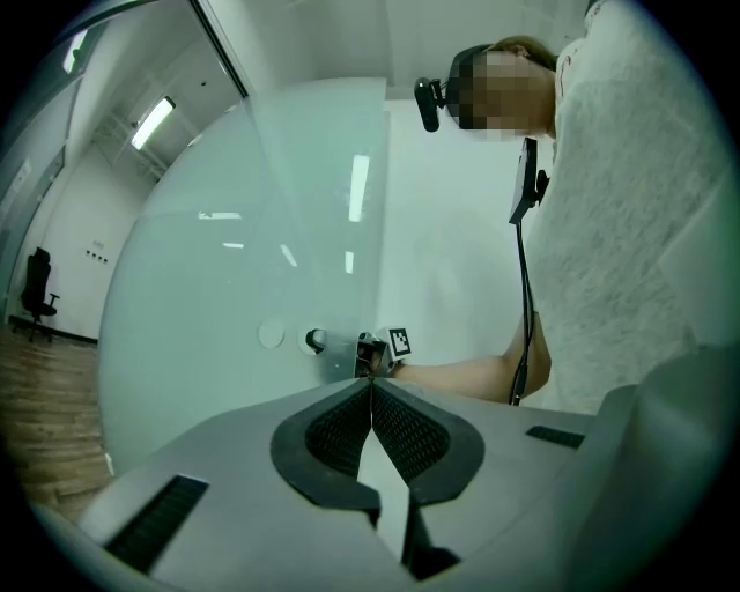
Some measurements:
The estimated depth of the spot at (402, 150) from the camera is 60.8 cm.
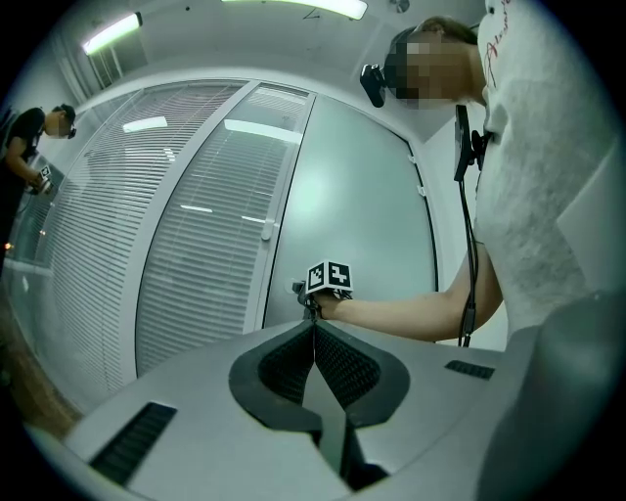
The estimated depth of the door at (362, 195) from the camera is 64.5 cm.
